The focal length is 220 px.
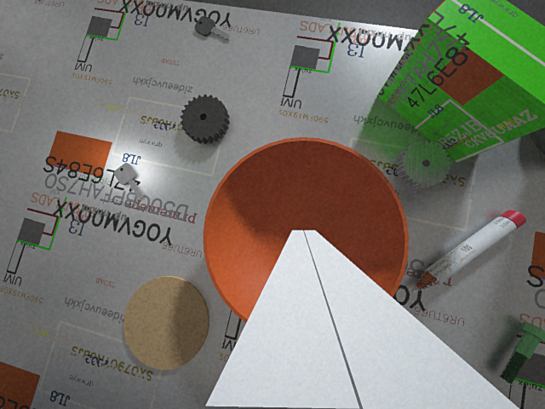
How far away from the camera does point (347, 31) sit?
0.250m

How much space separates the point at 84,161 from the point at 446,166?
1.269 ft

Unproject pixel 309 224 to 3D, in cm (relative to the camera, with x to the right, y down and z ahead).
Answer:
(3.7, 2.0, 22.6)

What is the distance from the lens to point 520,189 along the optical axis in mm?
216

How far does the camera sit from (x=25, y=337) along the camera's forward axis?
24.2cm

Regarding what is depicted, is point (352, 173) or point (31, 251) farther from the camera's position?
point (31, 251)

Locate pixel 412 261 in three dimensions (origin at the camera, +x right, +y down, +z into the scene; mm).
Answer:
(136, 55, 217)

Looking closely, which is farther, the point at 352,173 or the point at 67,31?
the point at 67,31

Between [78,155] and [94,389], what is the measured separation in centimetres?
25.3

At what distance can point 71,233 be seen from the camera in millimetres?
251

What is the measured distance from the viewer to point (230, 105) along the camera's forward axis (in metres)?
0.252

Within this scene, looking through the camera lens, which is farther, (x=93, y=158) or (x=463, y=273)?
(x=93, y=158)

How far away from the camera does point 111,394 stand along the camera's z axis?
228 millimetres

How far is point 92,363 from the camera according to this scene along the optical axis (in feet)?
0.764

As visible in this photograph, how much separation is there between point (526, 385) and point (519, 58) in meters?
0.268

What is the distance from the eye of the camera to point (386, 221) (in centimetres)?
19.2

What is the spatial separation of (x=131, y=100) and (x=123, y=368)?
29.2 cm
